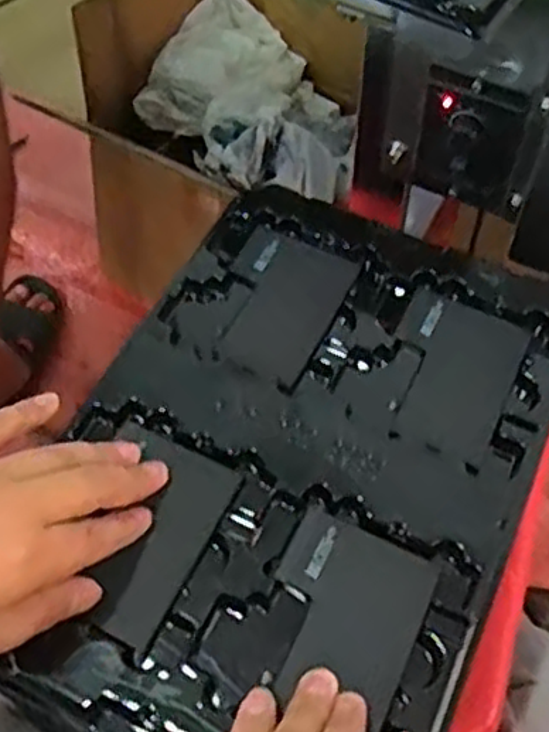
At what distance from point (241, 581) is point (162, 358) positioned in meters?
0.124

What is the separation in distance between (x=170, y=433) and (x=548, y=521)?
0.737m

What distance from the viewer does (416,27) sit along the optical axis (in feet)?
1.492

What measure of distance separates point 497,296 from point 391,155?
13.9 cm

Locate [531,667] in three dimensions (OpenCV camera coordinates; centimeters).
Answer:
(18.3, 21.2, 62.2)

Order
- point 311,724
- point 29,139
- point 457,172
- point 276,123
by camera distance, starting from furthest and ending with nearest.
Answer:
point 29,139 → point 276,123 → point 457,172 → point 311,724

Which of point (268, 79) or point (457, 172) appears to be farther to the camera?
point (268, 79)

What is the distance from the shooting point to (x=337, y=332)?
1.489ft

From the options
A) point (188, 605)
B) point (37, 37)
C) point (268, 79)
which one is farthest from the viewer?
point (37, 37)

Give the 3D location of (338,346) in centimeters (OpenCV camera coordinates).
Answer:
(3.4, -1.1, 44.9)

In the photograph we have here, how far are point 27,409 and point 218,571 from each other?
0.365ft

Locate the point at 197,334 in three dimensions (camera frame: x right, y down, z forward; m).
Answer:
(-0.041, -0.017, 0.461)

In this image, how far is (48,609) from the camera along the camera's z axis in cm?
35.6

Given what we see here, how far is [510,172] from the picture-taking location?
0.503m

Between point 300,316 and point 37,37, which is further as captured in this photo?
point 37,37

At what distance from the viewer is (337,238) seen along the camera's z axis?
19.11 inches

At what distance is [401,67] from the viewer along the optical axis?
0.486 m

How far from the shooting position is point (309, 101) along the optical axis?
106.8cm

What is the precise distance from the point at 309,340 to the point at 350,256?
0.059 meters

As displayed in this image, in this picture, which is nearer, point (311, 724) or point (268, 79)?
point (311, 724)

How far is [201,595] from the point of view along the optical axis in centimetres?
38.6

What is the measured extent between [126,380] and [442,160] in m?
0.238

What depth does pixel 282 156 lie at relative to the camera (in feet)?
2.871
